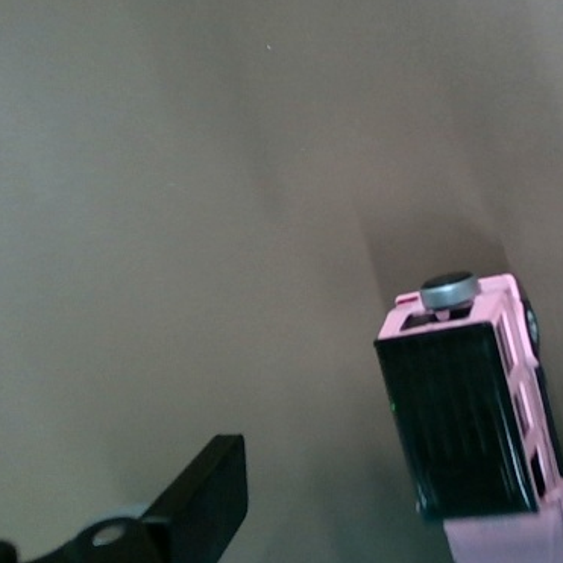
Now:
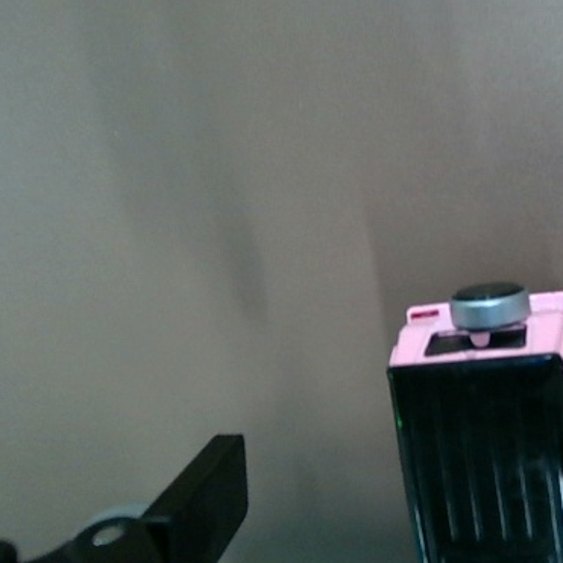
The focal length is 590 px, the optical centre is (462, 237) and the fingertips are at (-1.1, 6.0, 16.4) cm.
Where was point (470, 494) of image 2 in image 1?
[440, 427]
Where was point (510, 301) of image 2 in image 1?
[462, 285]
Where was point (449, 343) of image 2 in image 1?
[420, 320]
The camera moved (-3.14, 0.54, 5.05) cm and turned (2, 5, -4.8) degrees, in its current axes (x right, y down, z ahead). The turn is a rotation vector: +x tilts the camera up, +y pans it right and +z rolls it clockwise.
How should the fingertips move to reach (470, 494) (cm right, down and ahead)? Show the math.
Match in image 1: (440, 427)
Lens distortion: small
Without the rotation = (440, 427) rotated by (-2, -5, 4.8) degrees = (371, 447)
Disparity in x = 371 - 470 = -99 px
Pixels from centre = 371 - 462 = -91 px
Depth = (focal length * move right - pixels from centre * move ahead) / disparity = (590 * (-3.14) - (-91) * 5.05) / (-99) = (-1852.6 - (-459.55)) / (-99) = -1393.05 / (-99) = 14.1 cm
Right of the camera = (x - centre x) * depth / focal length = (470 - 462) * 14.1 / 590 = 0.2 cm
Down from the camera = (y - centre y) * depth / focal length = (494 - 237) * 14.1 / 590 = 6.1 cm
Offset = (right, down, depth) - fingertips = (0.2, 6.1, 14.1) - (-1.1, 6.0, 16.4) = (1.3, 0.1, -2.3) cm
Between the fingers? yes
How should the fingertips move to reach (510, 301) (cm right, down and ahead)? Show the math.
Match in image 1: (462, 285)
Lens distortion: small
Without the rotation = (462, 285) rotated by (-2, -5, 4.8) degrees = (405, 304)
Disparity in x = 405 - 510 = -105 px
Pixels from centre = 405 - 462 = -57 px
Depth = (focal length * move right - pixels from centre * move ahead) / disparity = (590 * (-3.14) - (-57) * 5.05) / (-105) = (-1852.6 - (-287.85)) / (-105) = -1564.75 / (-105) = 14.9 cm
Right of the camera = (x - centre x) * depth / focal length = (510 - 462) * 14.9 / 590 = 1.2 cm
Down from the camera = (y - centre y) * depth / focal length = (301 - 237) * 14.9 / 590 = 1.6 cm
Offset = (right, down, depth) - fingertips = (1.2, 1.6, 14.9) - (-1.1, 6.0, 16.4) = (2.3, -4.4, -1.5) cm
Between the fingers? no
